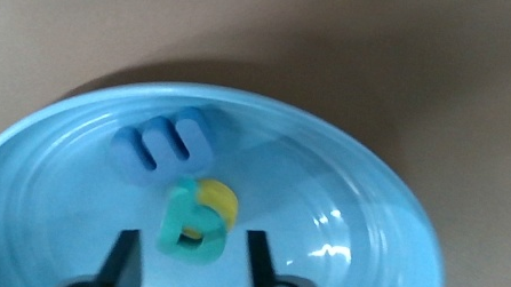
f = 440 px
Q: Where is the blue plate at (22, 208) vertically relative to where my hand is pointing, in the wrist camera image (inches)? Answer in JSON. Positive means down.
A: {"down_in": -0.4}
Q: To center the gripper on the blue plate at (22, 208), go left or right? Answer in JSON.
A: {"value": "left"}
